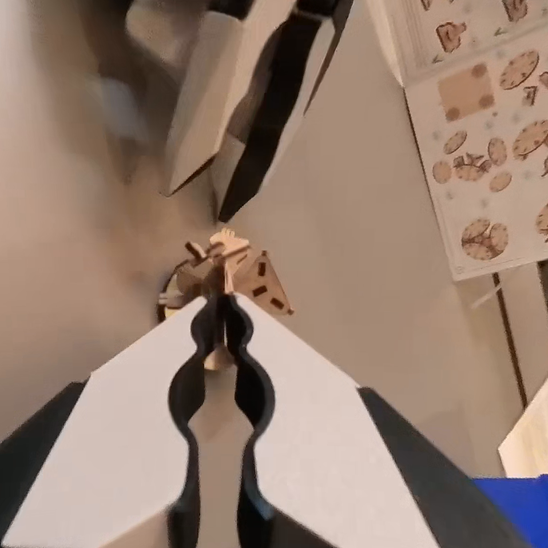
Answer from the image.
the instruction sheet at (536, 86) camera range: 423 millimetres
the spot at (76, 501) to the instruction sheet at (536, 86) straight line: 465 millimetres
the spot at (243, 2) vs the spot at (110, 131) closest: The spot at (243, 2)
greater camera distance (the spot at (177, 521), the spot at (43, 149)): The spot at (43, 149)
the spot at (76, 501) distance from lens: 63 millimetres
distance from camera to the spot at (348, 525): 65 millimetres
